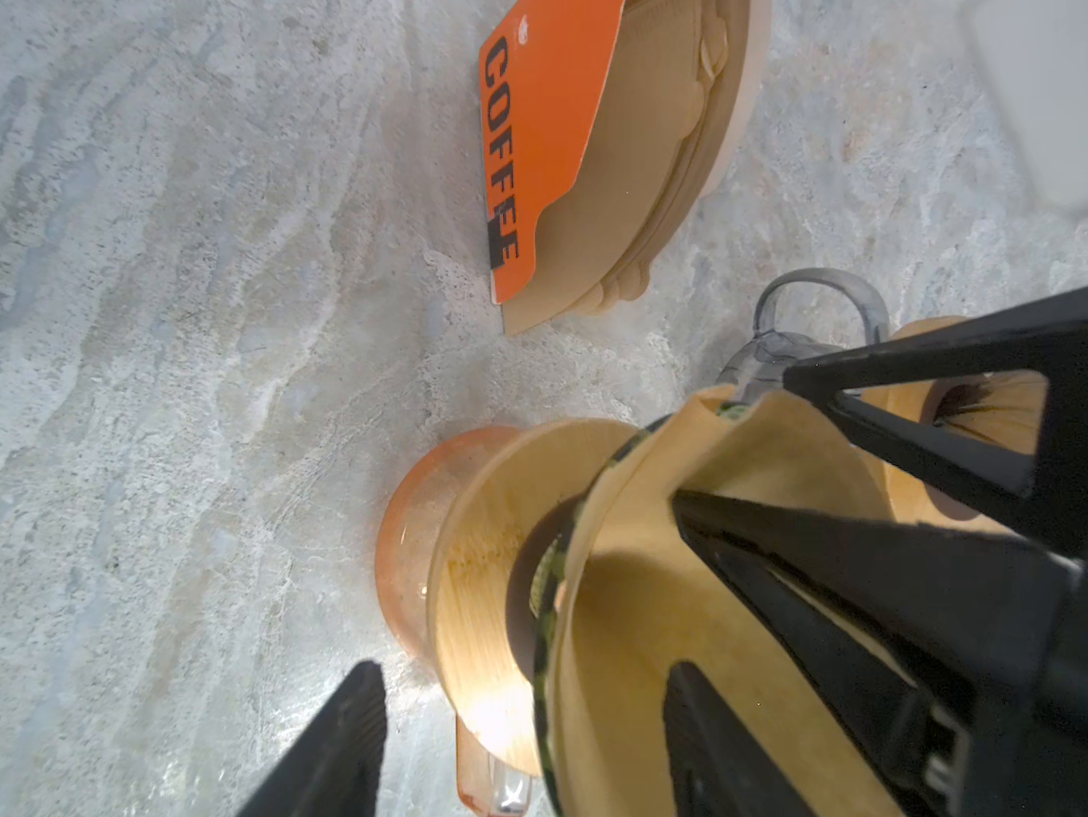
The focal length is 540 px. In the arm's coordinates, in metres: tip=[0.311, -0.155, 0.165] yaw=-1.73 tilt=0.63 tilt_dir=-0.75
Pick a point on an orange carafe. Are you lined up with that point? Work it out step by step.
Orange carafe: pixel (402, 546)
Going straight down, the gripper lands at: (449, 593)
Offset right in the picture ≈ 0.004 m
Offset up in the picture ≈ -0.010 m (measured in the arm's xy plane; from this camera angle, the point appears above the landing spot)
Picture right, in the arm's axes = (cos(yaw), sin(yaw)) = (cos(-1.73), sin(-1.73)) = (-0.159, -0.987)
Picture up, in the arm's axes = (-sin(yaw), cos(yaw)) = (0.987, -0.159)
Move = offset right × picture right + offset up × picture up = 0.004 × (-0.159, -0.987) + (-0.010) × (0.987, -0.159) = (-0.011, -0.002) m
Target = tip + move = (0.311, -0.155) + (-0.011, -0.002) = (0.300, -0.157) m
Distance to move = √((-0.011)² + (-0.002)²) = 0.011 m
Lined up (within 0.02 m)? 0.011 < 0.02, so yes
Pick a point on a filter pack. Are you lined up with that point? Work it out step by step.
Filter pack: pixel (556, 100)
Going straight down, the gripper lands at: (449, 593)
Offset right in the picture ≈ 0.046 m
Offset up in the picture ≈ 0.151 m
Picture right, in the arm's axes = (cos(yaw), sin(yaw)) = (cos(-1.73), sin(-1.73)) = (-0.159, -0.987)
Picture up, in the arm's axes = (-sin(yaw), cos(yaw)) = (0.987, -0.159)
Move = offset right × picture right + offset up × picture up = 0.046 × (-0.159, -0.987) + 0.151 × (0.987, -0.159) = (0.142, -0.069) m
Target = tip + move = (0.311, -0.155) + (0.142, -0.069) = (0.453, -0.224) m
Distance to move = √(0.142² + (-0.069)²) = 0.158 m
Lined up (within 0.02 m)? 0.158 ≥ 0.02, so no
